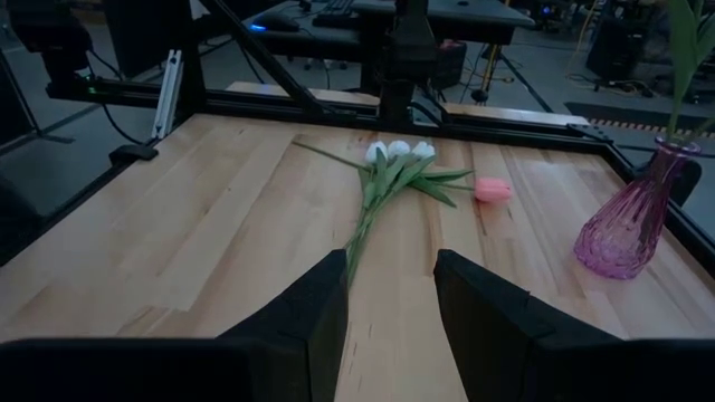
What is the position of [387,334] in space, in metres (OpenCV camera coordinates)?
(0.022, 0.113, 0.309)

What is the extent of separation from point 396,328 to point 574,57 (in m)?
5.38

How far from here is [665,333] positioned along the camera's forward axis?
0.33 metres

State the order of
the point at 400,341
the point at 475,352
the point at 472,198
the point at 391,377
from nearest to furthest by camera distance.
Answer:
the point at 475,352 → the point at 391,377 → the point at 400,341 → the point at 472,198

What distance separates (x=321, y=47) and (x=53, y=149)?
1948 millimetres

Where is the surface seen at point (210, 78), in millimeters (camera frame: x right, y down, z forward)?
(-1249, -1027, 3000)

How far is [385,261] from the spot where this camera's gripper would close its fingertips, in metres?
0.28

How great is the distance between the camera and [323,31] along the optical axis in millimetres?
955

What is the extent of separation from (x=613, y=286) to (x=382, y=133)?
1.303 feet

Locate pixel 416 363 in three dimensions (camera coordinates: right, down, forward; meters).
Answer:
(0.044, 0.129, 0.289)

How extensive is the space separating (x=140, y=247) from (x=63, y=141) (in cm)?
229.8

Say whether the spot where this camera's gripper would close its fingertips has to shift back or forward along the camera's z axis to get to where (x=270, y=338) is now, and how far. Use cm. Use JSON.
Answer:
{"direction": "back", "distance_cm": 5.1}

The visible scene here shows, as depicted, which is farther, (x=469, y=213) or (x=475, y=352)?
(x=469, y=213)

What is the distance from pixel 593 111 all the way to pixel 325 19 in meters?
3.02

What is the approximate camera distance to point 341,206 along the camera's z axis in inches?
17.83

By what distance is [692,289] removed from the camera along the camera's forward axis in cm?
37.4

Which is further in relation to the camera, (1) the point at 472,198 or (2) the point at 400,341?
(1) the point at 472,198

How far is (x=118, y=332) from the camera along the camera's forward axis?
0.963 ft

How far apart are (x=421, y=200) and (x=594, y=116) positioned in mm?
3237

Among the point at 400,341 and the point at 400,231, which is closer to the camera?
the point at 400,341

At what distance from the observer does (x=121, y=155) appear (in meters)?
0.50

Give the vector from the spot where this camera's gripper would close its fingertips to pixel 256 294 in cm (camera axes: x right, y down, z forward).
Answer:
(-10.7, 6.6, 22.5)

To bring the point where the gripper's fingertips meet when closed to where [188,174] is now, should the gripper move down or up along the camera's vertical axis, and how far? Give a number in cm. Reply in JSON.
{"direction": "up", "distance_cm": 5.6}

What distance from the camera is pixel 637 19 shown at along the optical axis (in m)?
3.58

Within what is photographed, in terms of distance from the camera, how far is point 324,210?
1.451 feet

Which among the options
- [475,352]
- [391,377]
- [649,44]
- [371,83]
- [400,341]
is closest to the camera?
[475,352]

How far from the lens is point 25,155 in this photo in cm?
194.1
